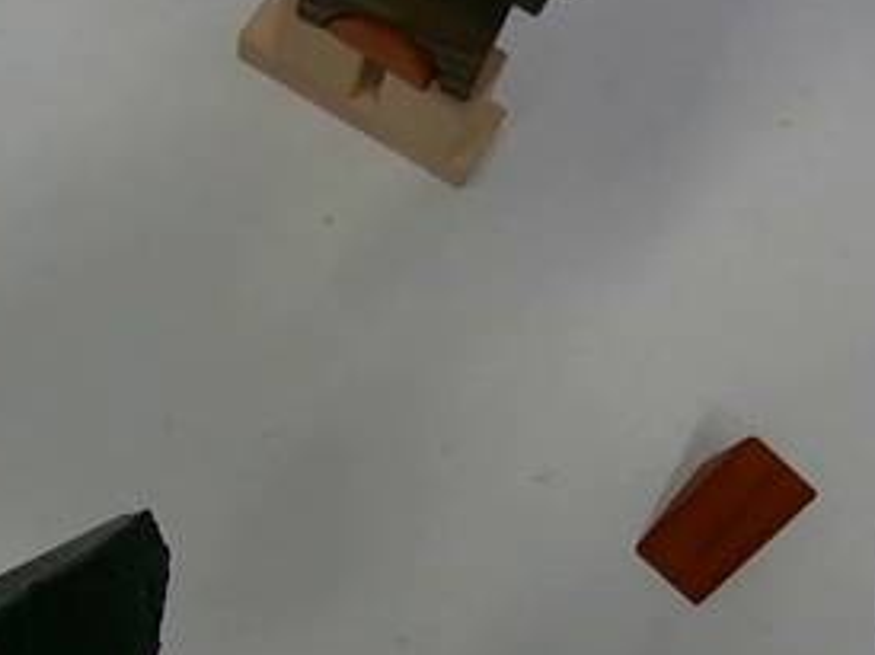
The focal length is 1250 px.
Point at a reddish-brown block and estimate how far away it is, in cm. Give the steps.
Pixel: (742, 496)
Opposite edges: (665, 575), (780, 460)
Apparent size = √((780 − 665)² + (575 − 460)²) = 163 px
True size ≈ 5.7 cm
Distance = focal length × true size ÷ apparent size = 1250 × 5.7 ÷ 163 = 43.7 cm
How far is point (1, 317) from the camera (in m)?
0.385
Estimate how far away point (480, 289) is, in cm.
43.4
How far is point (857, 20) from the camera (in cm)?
51.4
